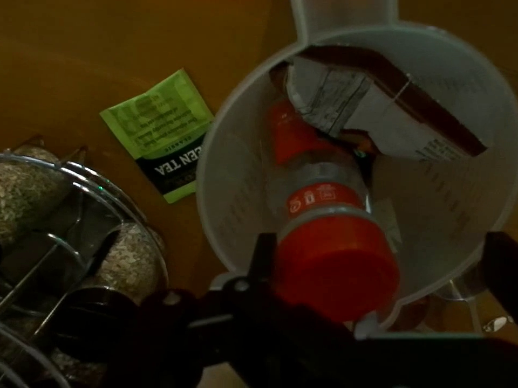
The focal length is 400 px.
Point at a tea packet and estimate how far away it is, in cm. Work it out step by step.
Location: (162, 132)
Edges: (134, 160), (211, 112)
Size in the image = sqrt((211 - 134)**2 + (160 - 112)**2) = 91 px
Real size ~ 6.6 cm
Distance from the camera = focal length * real size / size in the image = 400 * 6.6 / 91 = 29.0 cm
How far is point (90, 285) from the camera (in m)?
0.222
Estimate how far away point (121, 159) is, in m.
0.283
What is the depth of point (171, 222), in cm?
30.8
